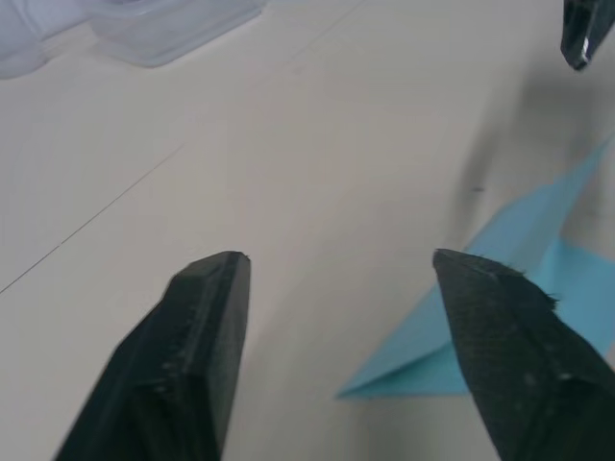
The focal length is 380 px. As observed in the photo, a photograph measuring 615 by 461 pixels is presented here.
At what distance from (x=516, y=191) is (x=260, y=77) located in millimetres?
251

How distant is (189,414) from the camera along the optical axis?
0.183 feet

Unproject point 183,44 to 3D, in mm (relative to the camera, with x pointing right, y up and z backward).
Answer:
(-139, 206, -416)

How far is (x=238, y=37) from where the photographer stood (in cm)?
43.2

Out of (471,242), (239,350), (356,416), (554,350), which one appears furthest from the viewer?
(471,242)

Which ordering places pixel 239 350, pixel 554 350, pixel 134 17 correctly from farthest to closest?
pixel 134 17 → pixel 239 350 → pixel 554 350

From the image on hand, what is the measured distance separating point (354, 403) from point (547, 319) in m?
0.100

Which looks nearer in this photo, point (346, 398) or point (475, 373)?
point (475, 373)

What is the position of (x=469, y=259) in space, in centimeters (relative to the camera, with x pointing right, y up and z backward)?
(3.7, -0.7, -8.6)

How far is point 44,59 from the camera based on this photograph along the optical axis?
465 mm

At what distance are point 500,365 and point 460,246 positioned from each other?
142mm

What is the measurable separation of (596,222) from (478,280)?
0.171 metres

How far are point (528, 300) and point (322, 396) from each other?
4.10 inches

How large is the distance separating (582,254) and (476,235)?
49 millimetres

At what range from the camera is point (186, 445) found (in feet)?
0.189

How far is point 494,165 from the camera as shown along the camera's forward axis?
0.776 ft

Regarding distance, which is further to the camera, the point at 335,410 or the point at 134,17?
the point at 134,17

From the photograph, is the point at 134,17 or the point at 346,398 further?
the point at 134,17

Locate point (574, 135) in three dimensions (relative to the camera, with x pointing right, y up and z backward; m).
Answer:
(0.174, 0.061, -0.244)

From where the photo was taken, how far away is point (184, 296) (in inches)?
2.65

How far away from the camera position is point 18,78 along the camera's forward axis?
44.5cm

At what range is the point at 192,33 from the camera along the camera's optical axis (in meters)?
0.422

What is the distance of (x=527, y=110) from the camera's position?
0.873 feet
